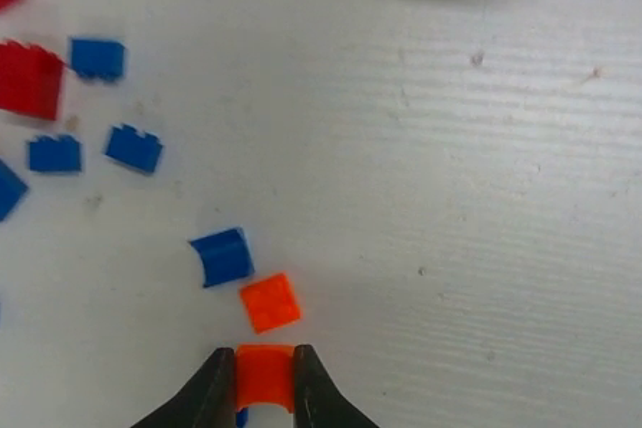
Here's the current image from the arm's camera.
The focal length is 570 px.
Would a hand coming straight in from the left edge of the frame pass the small blue brick at column 134, row 148's horizontal position before reaching the orange brick at column 269, row 299's?
A. no
B. yes
B
In a swap of the small blue brick at column 134, row 148 and the orange brick at column 269, row 299, is the small blue brick at column 134, row 148's trip across the image toward the left or right?
A. left
B. right
B
